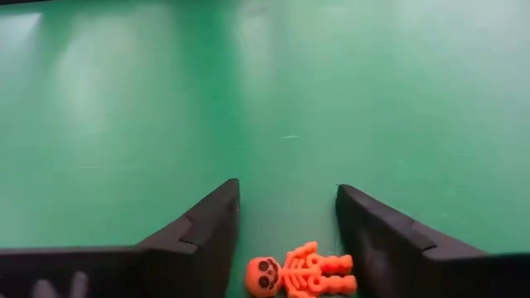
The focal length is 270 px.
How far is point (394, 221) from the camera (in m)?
0.070
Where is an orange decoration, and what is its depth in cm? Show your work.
Pixel: (306, 276)
Edge pixels: (245, 277), (352, 265)
Size in the image = √((352 - 245)² + (277 - 265)²) = 108 px
True size ≈ 3.5 cm
Distance from the camera = focal length × true size / size in the image = 270 × 3.5 / 108 = 8.8 cm
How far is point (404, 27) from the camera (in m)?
0.137
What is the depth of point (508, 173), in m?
0.107
